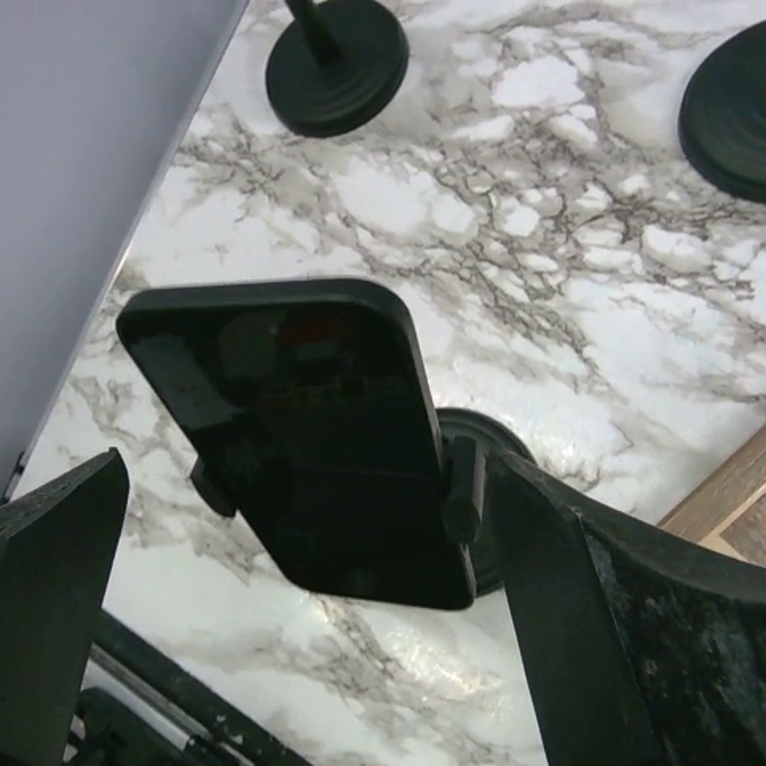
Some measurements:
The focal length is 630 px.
Give the distance from the end effector fingertips to the chessboard at pixel (763, 511). (in inches) Tell me briefly. Answer: About 10 inches from the chessboard at pixel (763, 511).
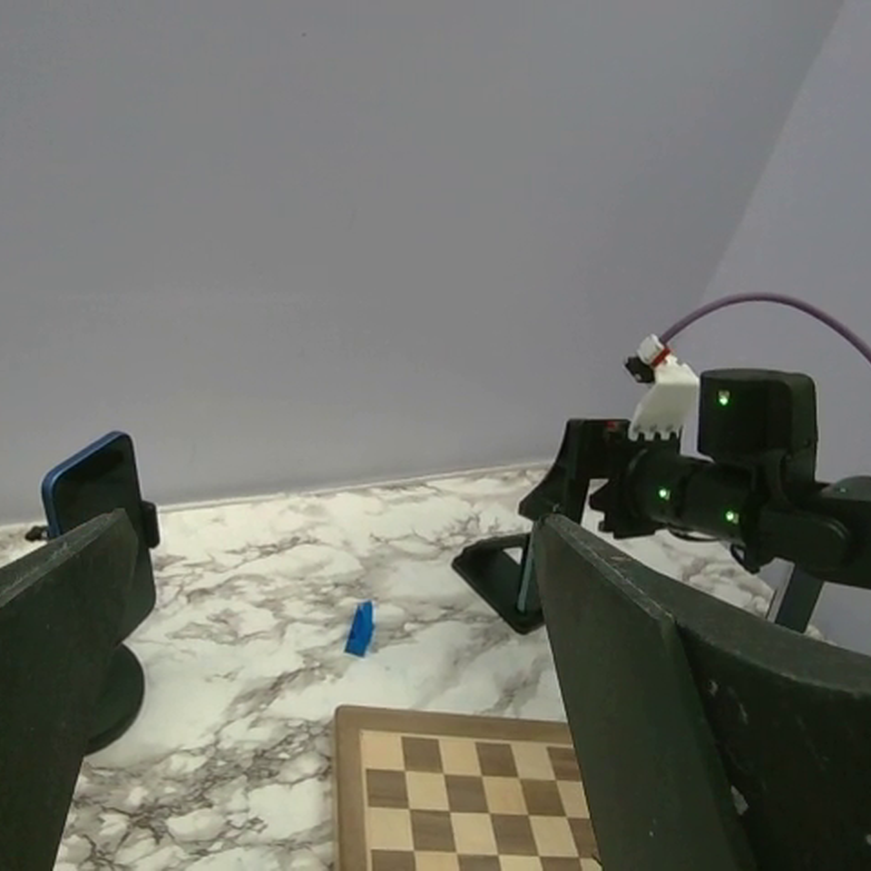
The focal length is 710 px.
Give the distance from the end effector fingertips to the blue-edged phone at pixel (93, 481). (in inches) Tell me briefly. Answer: About 12 inches from the blue-edged phone at pixel (93, 481).
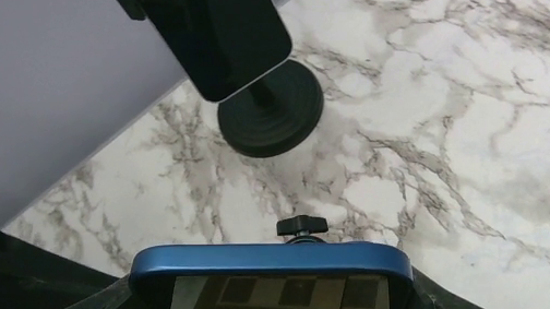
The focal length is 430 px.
Give the distance from the end effector fingertips to the black phone stand at pixel (271, 116). (in inches) Tell me briefly. Answer: About 12 inches from the black phone stand at pixel (271, 116).
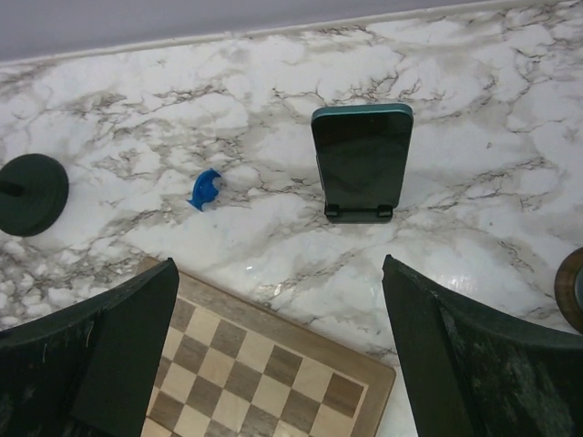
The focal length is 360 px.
Give the distance from the end effector fingertips to the blue-edged phone at pixel (361, 140). (in inches) Tell me briefly. Answer: About 6 inches from the blue-edged phone at pixel (361, 140).
